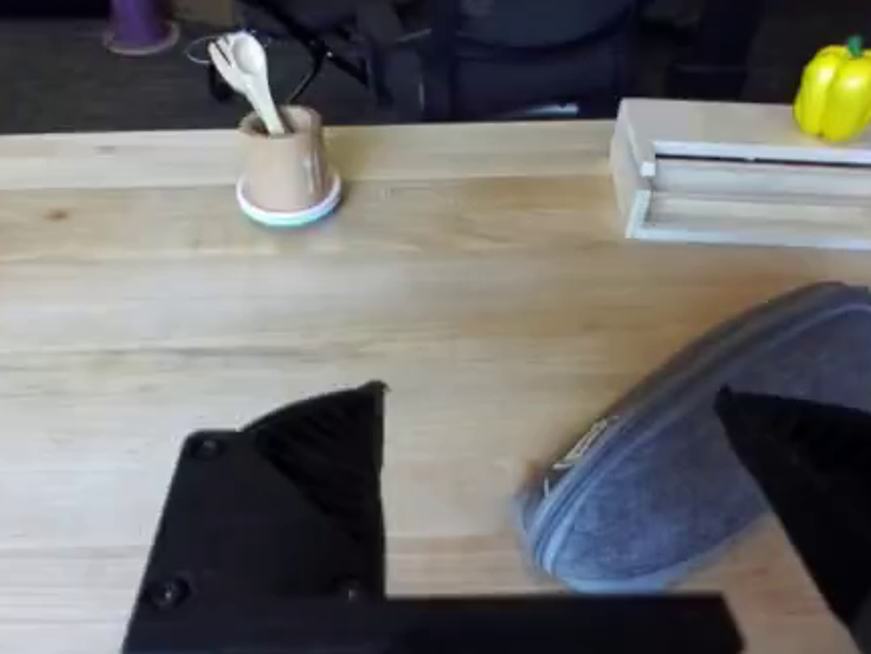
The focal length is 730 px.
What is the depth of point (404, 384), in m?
0.42
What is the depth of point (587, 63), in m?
1.31
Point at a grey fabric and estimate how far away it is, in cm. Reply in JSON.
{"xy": [646, 499], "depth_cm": 32.3}
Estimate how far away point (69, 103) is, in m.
2.04
